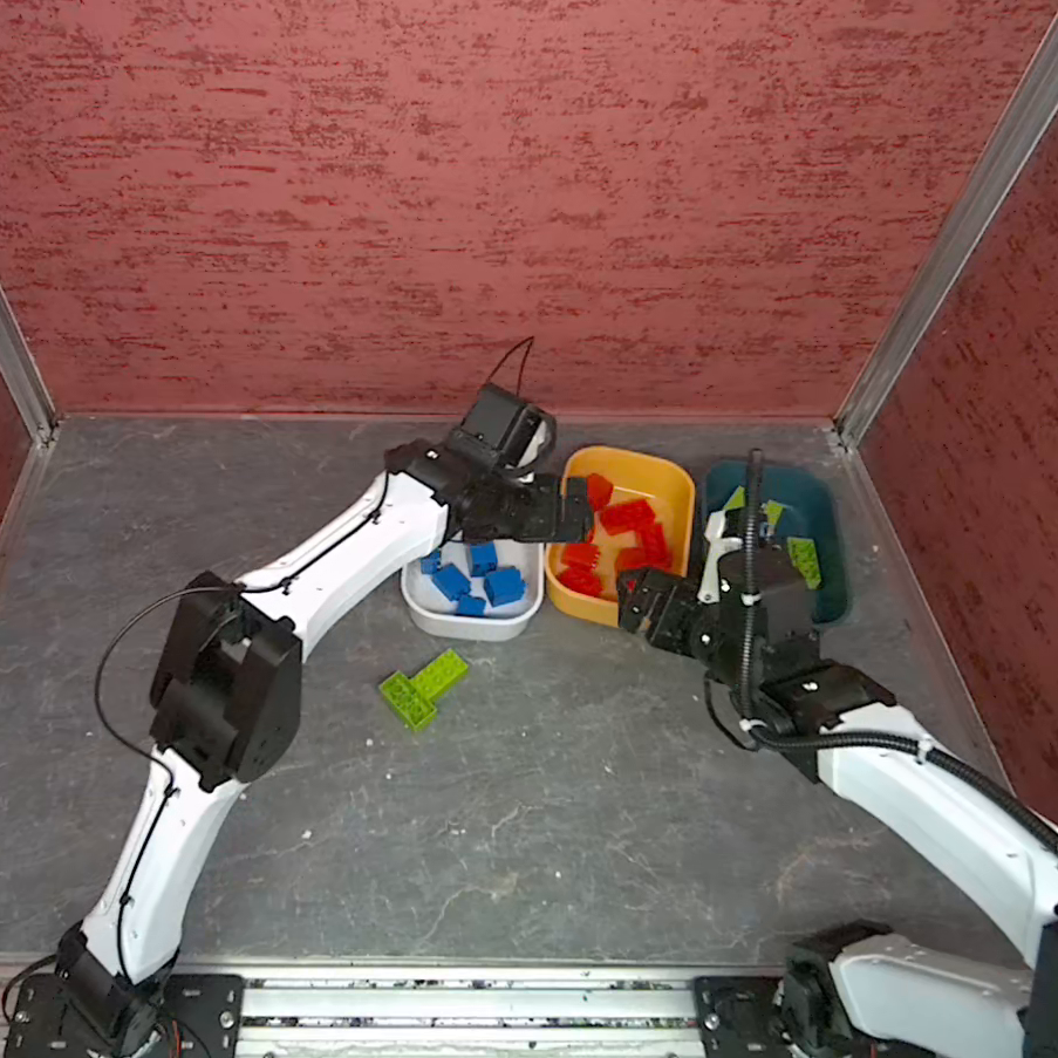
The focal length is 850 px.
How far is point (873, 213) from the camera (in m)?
1.02
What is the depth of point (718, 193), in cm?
98.8
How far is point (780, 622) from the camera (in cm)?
64.8
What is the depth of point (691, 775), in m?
0.91
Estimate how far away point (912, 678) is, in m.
1.00
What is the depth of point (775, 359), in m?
1.19
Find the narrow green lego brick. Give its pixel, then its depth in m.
(407, 700), 0.946 m
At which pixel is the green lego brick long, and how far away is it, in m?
(439, 676), 0.963 m
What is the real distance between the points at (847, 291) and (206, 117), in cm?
82.4
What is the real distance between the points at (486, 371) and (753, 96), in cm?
46.8
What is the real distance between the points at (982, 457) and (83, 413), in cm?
118.6
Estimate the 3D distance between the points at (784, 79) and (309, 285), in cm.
58.1
